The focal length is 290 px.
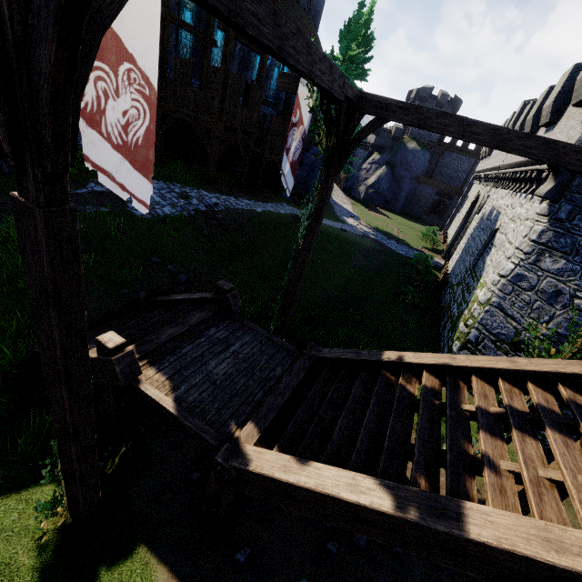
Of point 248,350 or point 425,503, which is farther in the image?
point 248,350

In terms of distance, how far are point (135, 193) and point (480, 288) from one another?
1306 cm

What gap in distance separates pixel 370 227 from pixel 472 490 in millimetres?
30876

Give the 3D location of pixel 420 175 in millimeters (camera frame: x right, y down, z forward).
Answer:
(20067, -17814, 45062)

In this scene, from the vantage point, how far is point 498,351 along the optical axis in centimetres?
1045

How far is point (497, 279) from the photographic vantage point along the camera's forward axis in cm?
1078

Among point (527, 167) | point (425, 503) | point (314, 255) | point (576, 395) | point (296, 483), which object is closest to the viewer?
point (425, 503)

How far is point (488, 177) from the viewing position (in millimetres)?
22781

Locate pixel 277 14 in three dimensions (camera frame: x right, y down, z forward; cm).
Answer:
(-14, -286, 300)

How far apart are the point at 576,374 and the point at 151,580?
6.84m

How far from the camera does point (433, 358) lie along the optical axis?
555cm

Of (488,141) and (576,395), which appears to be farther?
(488,141)

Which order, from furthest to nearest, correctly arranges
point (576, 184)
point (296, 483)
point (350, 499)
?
1. point (576, 184)
2. point (296, 483)
3. point (350, 499)

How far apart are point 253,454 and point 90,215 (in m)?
9.29

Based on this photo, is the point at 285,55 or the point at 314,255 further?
the point at 314,255

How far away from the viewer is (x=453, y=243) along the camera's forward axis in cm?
2795

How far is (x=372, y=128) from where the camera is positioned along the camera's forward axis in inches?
237

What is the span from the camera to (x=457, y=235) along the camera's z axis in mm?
27609

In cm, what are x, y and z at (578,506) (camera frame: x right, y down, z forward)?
(289, 217, 292)

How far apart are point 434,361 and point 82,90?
19.7 feet

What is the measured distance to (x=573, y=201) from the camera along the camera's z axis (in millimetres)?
8805

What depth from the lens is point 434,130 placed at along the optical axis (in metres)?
5.51

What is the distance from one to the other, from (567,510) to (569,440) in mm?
7241
